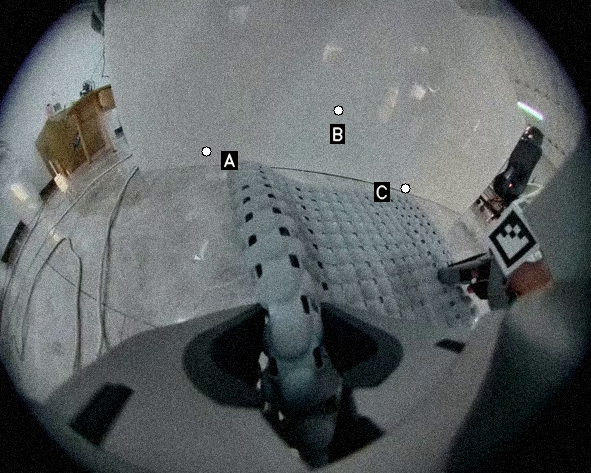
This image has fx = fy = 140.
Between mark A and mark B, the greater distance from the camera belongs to mark A.
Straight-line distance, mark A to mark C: 58.6 cm.
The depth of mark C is 36.9 cm.
